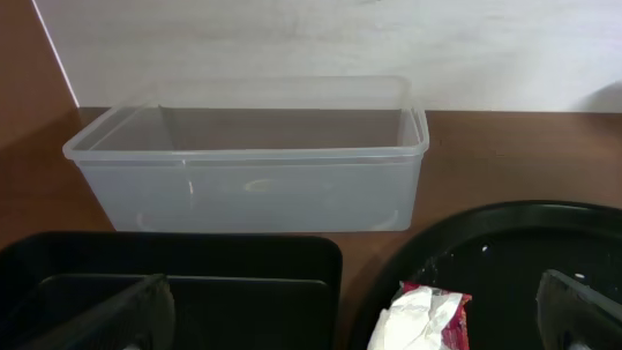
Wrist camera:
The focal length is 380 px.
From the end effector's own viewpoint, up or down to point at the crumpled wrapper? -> down
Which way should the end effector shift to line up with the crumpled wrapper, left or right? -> right
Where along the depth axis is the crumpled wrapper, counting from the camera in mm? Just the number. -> 228
